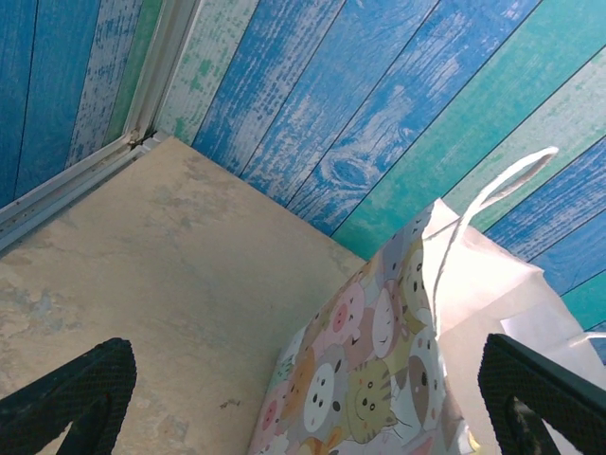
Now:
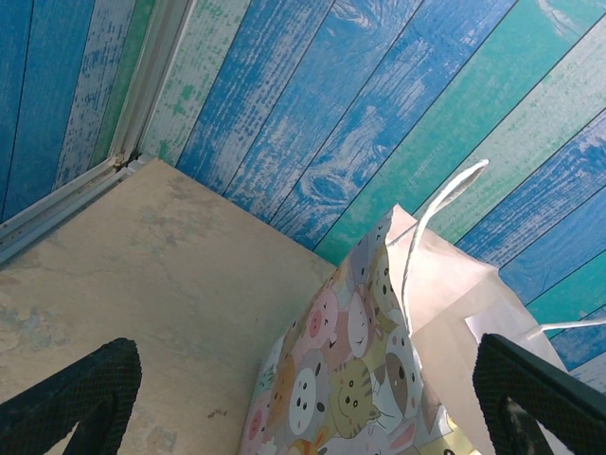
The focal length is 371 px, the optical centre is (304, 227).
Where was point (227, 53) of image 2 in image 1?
[248, 25]
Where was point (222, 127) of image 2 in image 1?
[240, 105]
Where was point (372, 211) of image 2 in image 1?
[395, 198]
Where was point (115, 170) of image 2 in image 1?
[130, 147]
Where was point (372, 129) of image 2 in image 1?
[399, 110]
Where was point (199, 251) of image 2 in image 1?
[214, 234]
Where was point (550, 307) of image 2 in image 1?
[578, 304]
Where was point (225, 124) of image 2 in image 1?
[244, 102]
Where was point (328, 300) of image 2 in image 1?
[354, 295]
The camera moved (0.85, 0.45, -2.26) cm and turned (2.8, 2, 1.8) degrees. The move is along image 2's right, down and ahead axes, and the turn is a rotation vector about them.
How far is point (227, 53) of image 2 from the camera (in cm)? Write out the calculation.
In image 1: (248, 25)
Lens distortion: small
Without the rotation = (248, 25) rotated by (-2.8, -2, -1.8) degrees = (230, 49)
Parallax in y = 49 - 53 = -4 px, too small to triangulate
Depth: about 53.3 cm
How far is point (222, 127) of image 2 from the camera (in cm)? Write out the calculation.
In image 1: (240, 105)
Lens distortion: small
Without the rotation = (240, 105) rotated by (-2.8, -2, -1.8) degrees = (224, 126)
Parallax in x = 224 - 222 = 2 px, too small to triangulate
Depth: about 59.2 cm
